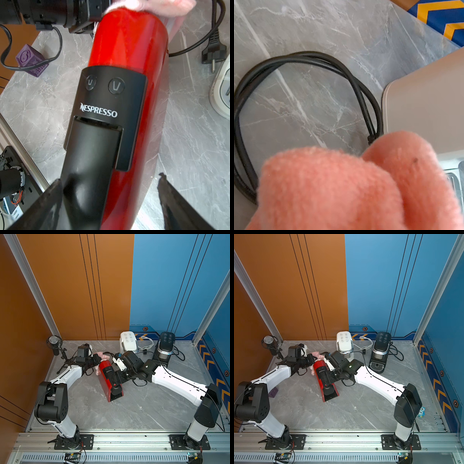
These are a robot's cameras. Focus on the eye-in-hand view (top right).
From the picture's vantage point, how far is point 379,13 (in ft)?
1.139

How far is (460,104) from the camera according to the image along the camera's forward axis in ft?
0.688

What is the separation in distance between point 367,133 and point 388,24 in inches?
6.83

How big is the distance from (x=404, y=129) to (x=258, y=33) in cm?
18.4

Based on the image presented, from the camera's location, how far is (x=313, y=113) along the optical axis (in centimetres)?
24.5

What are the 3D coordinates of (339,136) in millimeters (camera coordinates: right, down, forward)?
(-11, 23, 255)

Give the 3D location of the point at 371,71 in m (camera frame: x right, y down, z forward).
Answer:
(0.031, -0.055, 0.308)

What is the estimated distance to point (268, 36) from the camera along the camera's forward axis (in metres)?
0.238

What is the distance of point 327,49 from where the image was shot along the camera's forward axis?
10.84 inches

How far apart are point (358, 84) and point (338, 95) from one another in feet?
0.109

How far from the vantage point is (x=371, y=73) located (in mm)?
306

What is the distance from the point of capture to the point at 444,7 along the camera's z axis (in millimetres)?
409

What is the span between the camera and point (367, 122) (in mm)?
249

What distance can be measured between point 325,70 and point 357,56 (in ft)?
0.187

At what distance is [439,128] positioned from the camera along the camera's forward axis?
0.741 feet

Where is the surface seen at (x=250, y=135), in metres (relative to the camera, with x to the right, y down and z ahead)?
(-0.088, 0.018, 0.207)

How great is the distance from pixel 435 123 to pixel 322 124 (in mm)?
119

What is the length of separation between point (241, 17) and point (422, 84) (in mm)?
198
